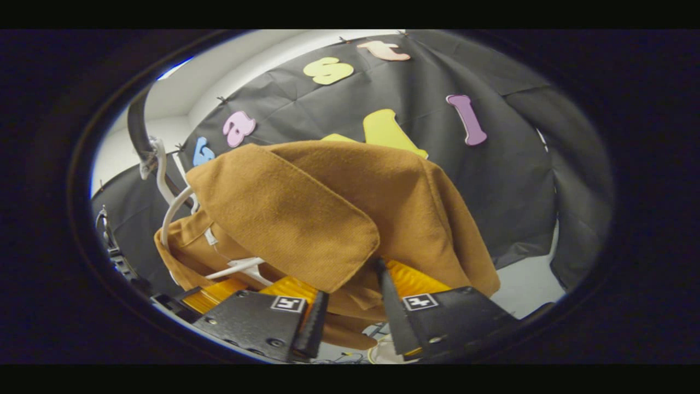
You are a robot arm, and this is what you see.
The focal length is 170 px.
range to point 251,109 (mm): 501
point 309,100 camera range (mm): 489
distance point 454,132 to point 251,109 (mm): 890
point 460,298–point 443,116 distance (mm): 672
